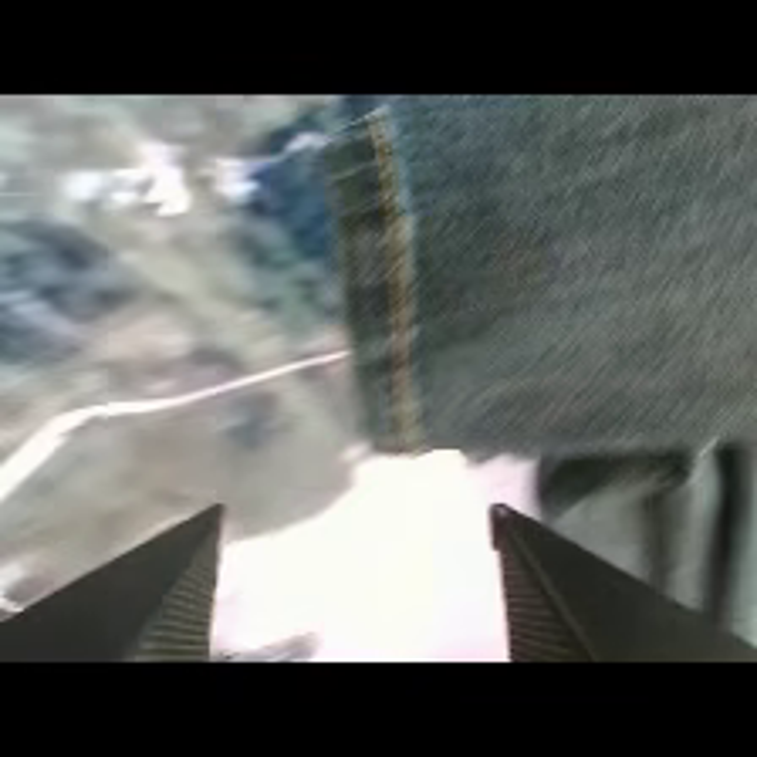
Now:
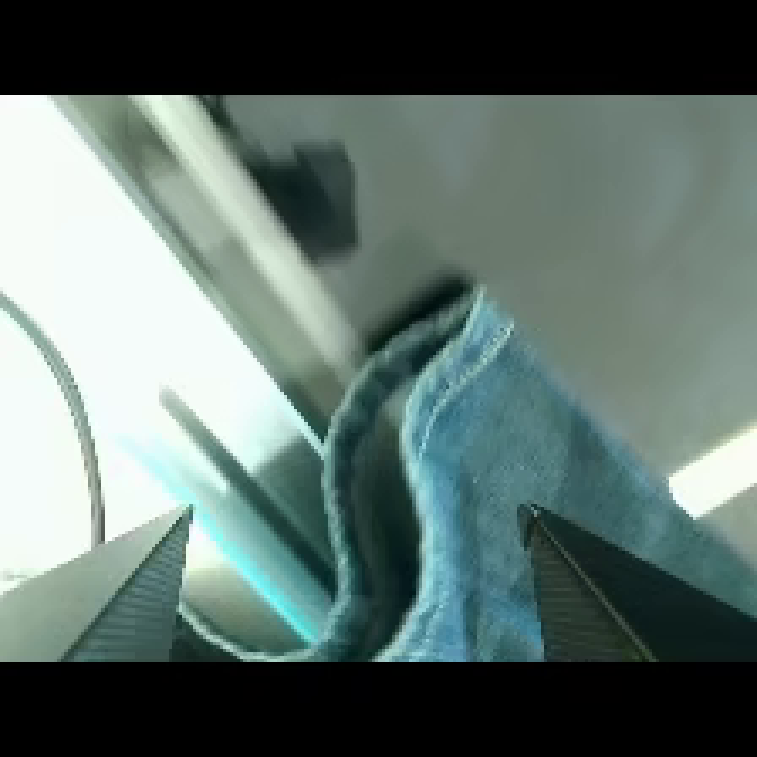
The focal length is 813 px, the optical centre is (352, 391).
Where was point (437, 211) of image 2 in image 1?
out of view
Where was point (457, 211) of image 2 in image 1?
out of view
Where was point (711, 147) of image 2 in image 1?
out of view
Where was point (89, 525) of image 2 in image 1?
out of view
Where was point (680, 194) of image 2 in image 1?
out of view
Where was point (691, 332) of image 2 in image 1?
out of view
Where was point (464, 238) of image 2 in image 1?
out of view
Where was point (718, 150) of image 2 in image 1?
out of view
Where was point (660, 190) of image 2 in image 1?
out of view
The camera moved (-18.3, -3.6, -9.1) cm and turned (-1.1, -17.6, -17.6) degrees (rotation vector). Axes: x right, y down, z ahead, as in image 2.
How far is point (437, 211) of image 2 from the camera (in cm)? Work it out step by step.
In image 1: out of view, so can't triangulate
Depth by eye ≈ 25.0 cm
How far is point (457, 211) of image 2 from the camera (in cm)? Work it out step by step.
In image 1: out of view, so can't triangulate
Depth by eye ≈ 25.2 cm
